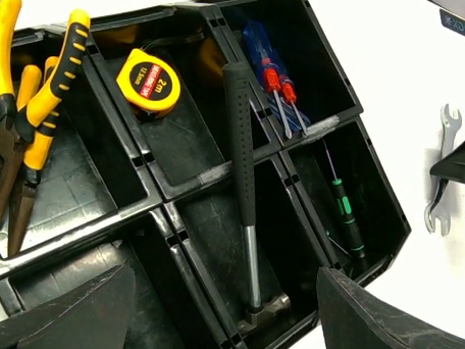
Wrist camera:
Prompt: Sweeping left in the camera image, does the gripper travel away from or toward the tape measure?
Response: toward

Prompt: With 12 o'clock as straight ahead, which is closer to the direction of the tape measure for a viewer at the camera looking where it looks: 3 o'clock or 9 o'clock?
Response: 9 o'clock

